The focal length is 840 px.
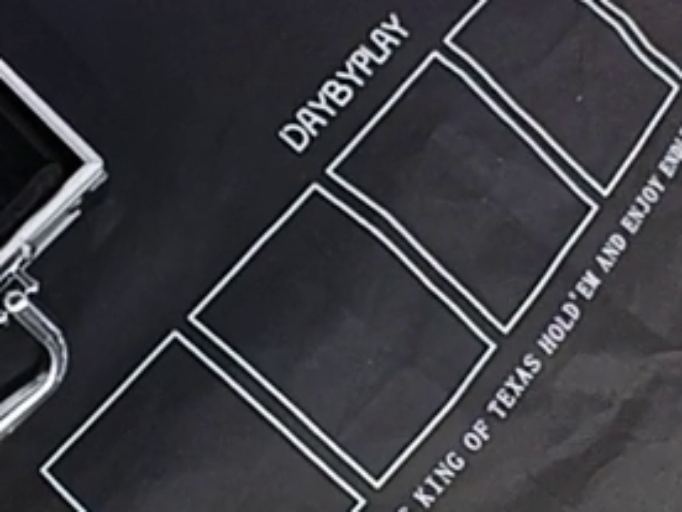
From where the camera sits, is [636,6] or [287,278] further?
[636,6]

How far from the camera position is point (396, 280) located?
319 millimetres

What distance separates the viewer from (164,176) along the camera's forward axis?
31.0 cm

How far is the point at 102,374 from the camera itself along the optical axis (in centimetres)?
29.1

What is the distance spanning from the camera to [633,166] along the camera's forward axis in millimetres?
351

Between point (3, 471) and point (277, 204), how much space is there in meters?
0.142

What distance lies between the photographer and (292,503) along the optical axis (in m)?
0.295

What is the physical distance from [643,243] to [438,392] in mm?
111

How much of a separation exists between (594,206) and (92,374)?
0.691 feet

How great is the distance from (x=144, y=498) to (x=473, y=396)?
0.126 meters

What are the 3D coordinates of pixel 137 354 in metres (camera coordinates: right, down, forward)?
(-0.072, 0.036, 0.295)

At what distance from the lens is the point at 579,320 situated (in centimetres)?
33.1

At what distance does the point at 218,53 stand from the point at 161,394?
0.135 meters

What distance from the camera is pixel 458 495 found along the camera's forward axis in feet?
1.007

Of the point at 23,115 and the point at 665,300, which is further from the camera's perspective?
the point at 665,300

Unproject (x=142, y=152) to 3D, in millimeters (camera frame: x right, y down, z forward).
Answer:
(-75, -39, 311)

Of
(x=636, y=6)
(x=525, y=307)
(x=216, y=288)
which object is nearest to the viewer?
(x=216, y=288)

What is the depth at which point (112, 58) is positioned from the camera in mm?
316

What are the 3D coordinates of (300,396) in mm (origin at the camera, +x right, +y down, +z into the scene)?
(-14, 51, 303)

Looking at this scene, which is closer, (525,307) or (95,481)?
(95,481)

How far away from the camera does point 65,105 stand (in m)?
0.308

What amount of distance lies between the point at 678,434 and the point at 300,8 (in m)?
0.237

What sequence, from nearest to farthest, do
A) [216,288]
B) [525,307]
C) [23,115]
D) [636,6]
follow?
[23,115] < [216,288] < [525,307] < [636,6]
